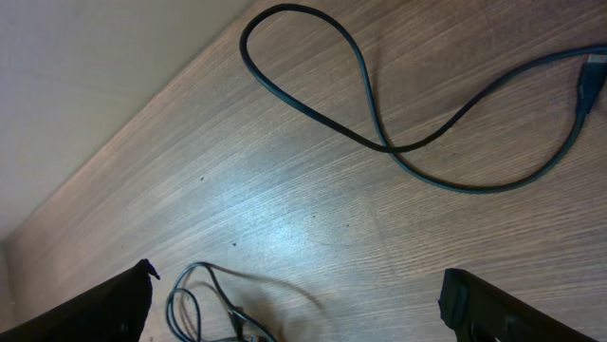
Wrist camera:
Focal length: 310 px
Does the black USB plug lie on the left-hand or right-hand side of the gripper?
right
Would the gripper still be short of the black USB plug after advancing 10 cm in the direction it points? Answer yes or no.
Yes
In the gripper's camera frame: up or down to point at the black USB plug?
up
